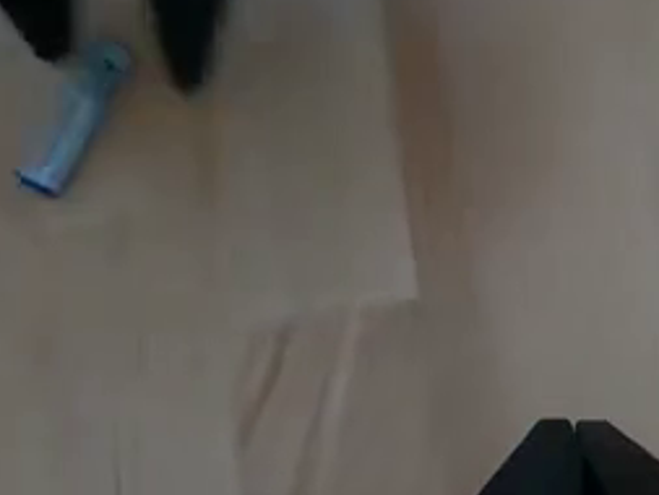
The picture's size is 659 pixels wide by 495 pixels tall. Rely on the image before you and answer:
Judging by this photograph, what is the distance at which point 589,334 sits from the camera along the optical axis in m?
0.185

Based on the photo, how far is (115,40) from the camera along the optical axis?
0.242 metres

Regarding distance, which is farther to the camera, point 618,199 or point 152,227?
point 152,227

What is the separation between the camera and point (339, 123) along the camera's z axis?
21.7 cm

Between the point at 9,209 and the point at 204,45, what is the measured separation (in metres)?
0.070

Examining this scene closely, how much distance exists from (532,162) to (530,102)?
16 millimetres

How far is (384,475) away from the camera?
0.187 metres

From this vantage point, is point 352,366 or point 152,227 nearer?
point 352,366

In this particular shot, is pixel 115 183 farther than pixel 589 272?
Yes

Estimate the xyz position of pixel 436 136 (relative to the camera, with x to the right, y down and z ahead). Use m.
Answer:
(0.027, -0.027, 0.209)

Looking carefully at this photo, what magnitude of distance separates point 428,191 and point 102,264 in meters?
0.082

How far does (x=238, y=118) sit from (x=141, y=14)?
43 mm

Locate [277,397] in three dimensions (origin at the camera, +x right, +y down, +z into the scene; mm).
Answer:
(-11, 35, 200)

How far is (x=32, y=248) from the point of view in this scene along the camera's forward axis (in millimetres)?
229

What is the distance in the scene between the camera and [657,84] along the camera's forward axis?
0.198 metres

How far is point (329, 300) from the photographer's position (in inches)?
8.02

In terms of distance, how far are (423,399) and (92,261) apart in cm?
9.0

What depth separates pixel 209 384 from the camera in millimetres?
205

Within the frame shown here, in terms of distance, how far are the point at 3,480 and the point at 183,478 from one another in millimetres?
44

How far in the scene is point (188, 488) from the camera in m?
0.199

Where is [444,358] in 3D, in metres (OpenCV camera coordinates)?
(0.026, 0.025, 0.192)
